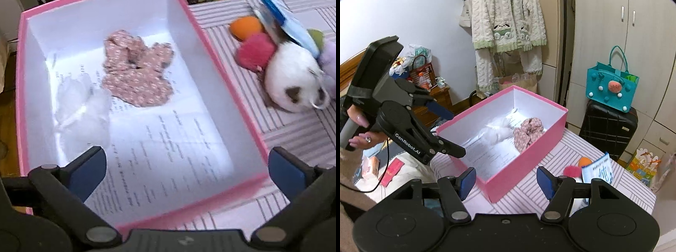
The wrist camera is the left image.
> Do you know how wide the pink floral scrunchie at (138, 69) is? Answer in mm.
82 mm
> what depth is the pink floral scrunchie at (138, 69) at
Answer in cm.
37.3 cm
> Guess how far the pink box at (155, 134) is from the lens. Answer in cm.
34.7 cm
